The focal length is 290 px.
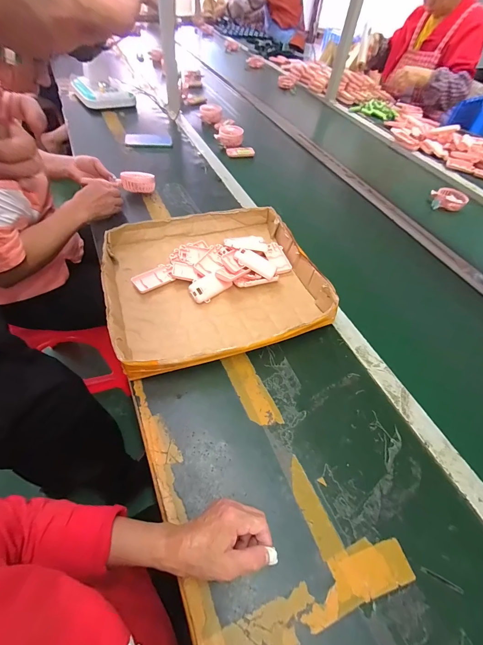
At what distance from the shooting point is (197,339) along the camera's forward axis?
1.757ft

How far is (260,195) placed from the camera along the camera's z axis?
101.0cm

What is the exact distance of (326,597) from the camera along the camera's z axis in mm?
337

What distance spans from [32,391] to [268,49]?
219.1cm

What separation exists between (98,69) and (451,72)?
138.9 centimetres

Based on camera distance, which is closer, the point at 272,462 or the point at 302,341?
the point at 272,462

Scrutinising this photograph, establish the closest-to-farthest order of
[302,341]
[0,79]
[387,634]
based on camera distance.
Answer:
[0,79] < [387,634] < [302,341]

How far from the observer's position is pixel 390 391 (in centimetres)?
49.9

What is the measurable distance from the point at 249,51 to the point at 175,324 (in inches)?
77.01

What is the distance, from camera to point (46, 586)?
20.9cm

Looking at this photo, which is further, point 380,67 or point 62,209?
point 380,67

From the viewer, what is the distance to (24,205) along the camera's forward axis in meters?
0.56

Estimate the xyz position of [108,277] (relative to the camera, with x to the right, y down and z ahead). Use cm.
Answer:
(-25.2, -8.5, 54.3)

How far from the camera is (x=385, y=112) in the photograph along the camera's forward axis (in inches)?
48.09

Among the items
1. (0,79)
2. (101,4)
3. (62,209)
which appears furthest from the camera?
(62,209)

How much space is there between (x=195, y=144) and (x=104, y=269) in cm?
67.3

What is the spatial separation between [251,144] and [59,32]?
93.1cm

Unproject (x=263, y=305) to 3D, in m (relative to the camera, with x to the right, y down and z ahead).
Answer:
(0.046, -0.034, 0.588)

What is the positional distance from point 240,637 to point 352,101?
68.20 inches

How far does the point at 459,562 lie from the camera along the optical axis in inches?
14.60

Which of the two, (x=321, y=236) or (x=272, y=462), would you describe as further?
(x=321, y=236)

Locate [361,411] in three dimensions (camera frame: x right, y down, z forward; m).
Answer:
(0.201, 0.149, 0.481)

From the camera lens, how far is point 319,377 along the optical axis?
51.3 centimetres
